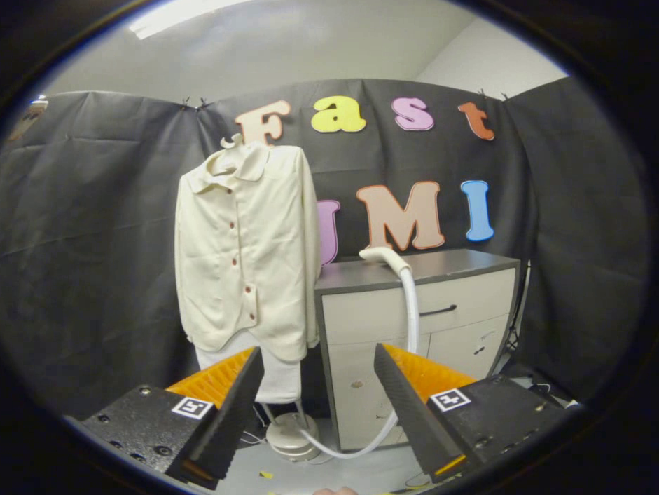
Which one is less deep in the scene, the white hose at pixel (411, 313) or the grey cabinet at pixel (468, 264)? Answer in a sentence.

Comparing how far the white hose at pixel (411, 313) and the grey cabinet at pixel (468, 264) are from the camera, the nearer is the white hose.

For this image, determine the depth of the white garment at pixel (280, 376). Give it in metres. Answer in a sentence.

The range from the camera to the white garment at pixel (280, 376) is 0.48 m.

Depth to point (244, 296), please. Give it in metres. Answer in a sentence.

From where the picture was taken, point (244, 296) is about 0.51 m away.

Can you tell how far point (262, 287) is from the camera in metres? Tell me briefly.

The distance from the camera to point (262, 287) is 0.52 m.

